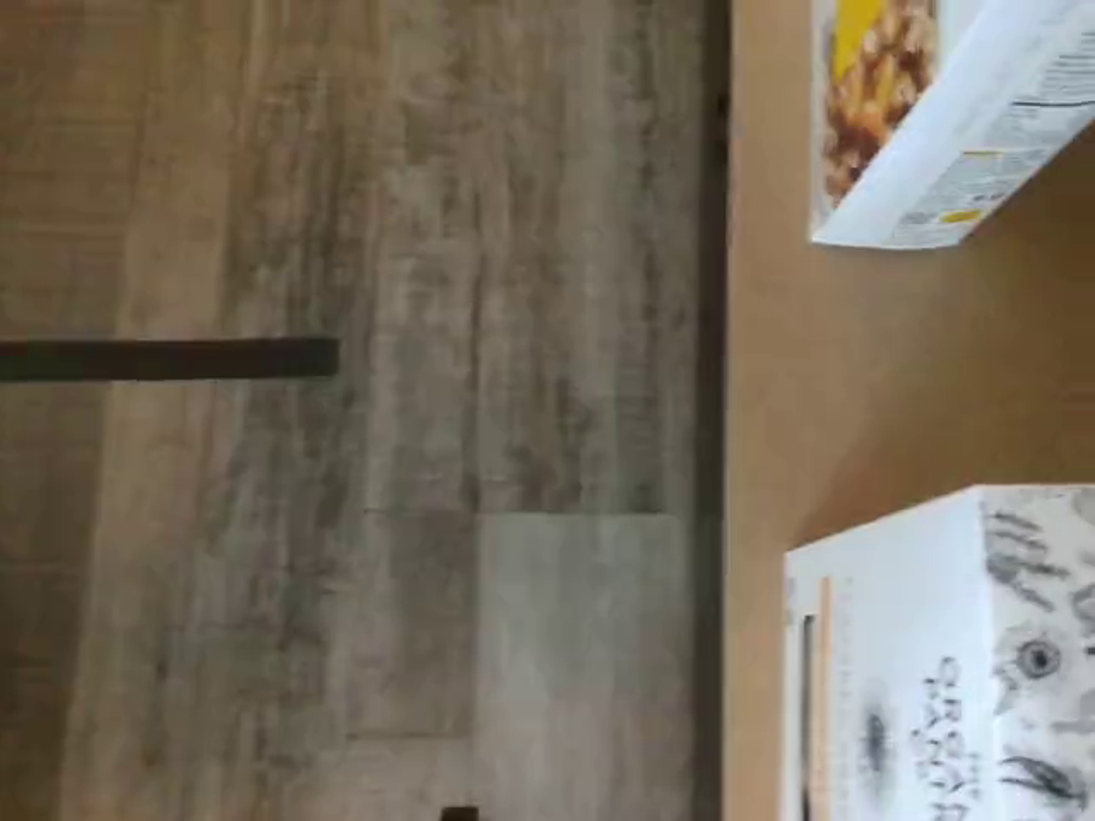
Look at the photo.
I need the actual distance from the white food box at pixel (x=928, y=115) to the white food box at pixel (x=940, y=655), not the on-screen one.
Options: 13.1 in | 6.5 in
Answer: 6.5 in
